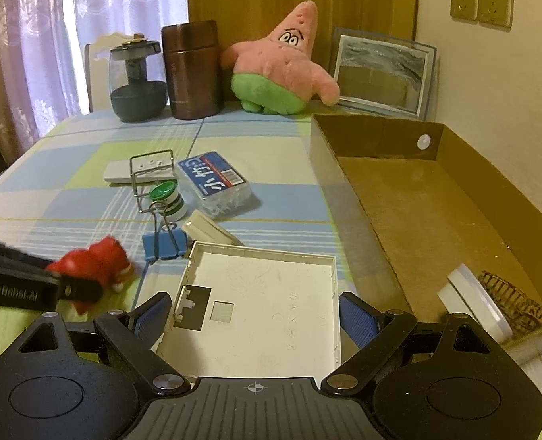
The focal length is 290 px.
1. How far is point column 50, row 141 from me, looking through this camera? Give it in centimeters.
49 centimeters.
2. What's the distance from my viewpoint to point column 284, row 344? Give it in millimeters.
127 millimeters.
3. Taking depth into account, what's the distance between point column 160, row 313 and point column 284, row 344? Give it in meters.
approx 0.06 meters
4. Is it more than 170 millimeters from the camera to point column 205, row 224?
yes
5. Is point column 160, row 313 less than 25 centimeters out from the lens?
yes
